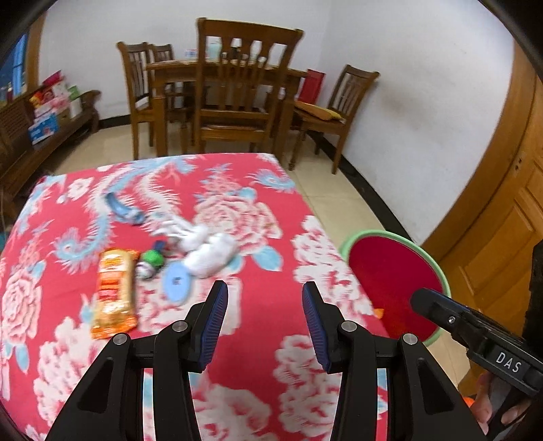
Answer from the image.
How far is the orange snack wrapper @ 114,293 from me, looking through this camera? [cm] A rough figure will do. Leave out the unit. 15
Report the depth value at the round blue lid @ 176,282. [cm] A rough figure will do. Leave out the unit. 20
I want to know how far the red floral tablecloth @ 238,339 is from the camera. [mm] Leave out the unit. 176
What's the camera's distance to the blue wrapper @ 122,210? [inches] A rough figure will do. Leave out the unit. 10
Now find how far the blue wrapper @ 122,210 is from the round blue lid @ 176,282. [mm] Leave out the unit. 141
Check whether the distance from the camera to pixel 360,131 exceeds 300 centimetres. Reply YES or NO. NO
